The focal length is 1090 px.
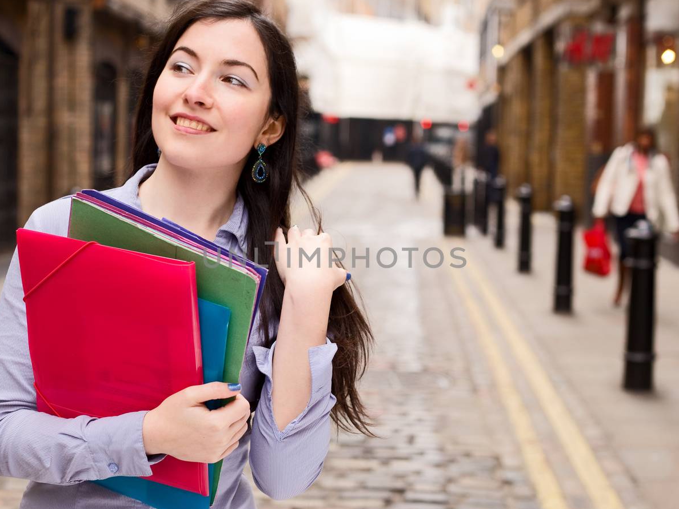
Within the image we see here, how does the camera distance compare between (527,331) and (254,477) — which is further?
(527,331)

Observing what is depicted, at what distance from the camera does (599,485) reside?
18.0 ft

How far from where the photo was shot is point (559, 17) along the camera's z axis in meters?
24.0

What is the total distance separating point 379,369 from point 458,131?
222ft

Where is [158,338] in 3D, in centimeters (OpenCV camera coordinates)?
(-27, 13, 163)

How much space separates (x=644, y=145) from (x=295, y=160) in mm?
10031

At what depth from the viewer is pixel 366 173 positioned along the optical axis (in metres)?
50.5

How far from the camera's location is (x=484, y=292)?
41.5ft

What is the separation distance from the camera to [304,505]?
205 inches

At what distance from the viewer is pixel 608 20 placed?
21176 millimetres

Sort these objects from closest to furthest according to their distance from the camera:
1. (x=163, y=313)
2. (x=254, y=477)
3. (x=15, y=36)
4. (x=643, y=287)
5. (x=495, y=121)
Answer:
(x=163, y=313) < (x=254, y=477) < (x=643, y=287) < (x=15, y=36) < (x=495, y=121)

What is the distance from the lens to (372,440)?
6399 mm

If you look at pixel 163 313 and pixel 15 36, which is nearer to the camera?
pixel 163 313

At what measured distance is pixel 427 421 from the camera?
6.75 m

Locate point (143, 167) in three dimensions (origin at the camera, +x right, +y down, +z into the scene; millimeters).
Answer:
(-381, -170, 2117)

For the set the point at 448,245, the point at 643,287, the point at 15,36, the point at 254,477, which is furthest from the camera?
the point at 448,245

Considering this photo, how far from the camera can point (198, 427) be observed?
164 centimetres

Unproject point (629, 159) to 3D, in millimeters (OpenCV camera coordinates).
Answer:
(3061, -1001, 11543)

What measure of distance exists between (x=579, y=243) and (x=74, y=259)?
18197 mm

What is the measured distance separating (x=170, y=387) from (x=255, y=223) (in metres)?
0.46

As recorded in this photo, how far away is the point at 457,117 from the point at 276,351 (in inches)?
2864

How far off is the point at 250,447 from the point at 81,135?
51.3 feet
